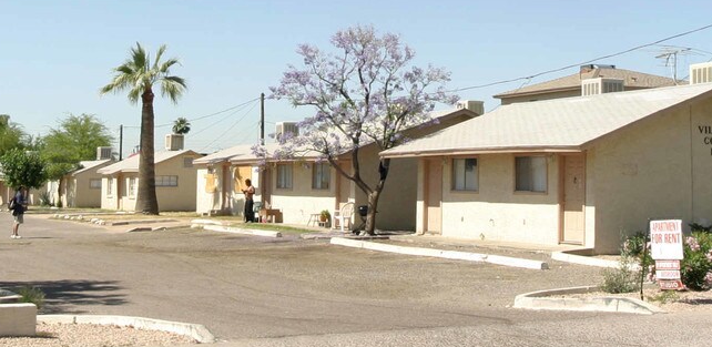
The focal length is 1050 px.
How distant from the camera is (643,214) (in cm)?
2676

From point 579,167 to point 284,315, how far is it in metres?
13.8

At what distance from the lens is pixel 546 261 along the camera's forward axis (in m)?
23.2

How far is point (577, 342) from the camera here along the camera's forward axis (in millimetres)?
12865

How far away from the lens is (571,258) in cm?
2328

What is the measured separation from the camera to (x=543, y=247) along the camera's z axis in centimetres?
2688

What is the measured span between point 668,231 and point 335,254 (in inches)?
470

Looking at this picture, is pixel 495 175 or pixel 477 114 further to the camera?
pixel 477 114

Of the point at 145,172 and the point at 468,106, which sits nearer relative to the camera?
the point at 468,106

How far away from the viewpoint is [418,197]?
33251 mm

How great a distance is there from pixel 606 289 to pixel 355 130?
56.0ft

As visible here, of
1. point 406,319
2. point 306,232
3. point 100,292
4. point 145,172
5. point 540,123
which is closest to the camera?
point 406,319

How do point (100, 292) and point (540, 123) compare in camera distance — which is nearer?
point (100, 292)

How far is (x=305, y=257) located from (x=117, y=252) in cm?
493

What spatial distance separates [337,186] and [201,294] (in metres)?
20.7

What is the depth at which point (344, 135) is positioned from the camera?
3420 centimetres

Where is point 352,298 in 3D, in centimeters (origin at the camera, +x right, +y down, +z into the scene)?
(-7, 202, 1708)

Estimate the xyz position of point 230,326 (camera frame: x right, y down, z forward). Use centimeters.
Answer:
(-161, 195, 1344)

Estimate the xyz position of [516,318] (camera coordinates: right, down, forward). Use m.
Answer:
(2.20, 2.00, 14.77)

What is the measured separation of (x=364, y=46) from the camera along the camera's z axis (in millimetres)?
32899

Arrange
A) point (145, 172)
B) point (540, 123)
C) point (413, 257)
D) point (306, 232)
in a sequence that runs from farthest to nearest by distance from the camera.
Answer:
point (145, 172), point (306, 232), point (540, 123), point (413, 257)

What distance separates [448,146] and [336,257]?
6.50 metres

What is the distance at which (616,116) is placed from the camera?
27.2 metres
